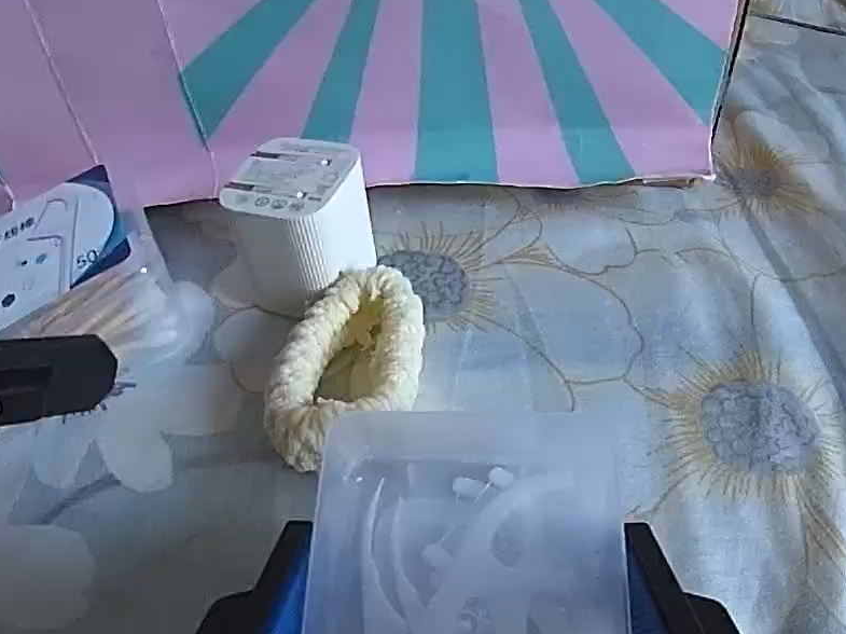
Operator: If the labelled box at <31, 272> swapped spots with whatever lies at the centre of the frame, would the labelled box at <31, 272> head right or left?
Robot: right
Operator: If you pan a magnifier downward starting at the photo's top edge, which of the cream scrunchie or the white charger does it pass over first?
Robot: the white charger
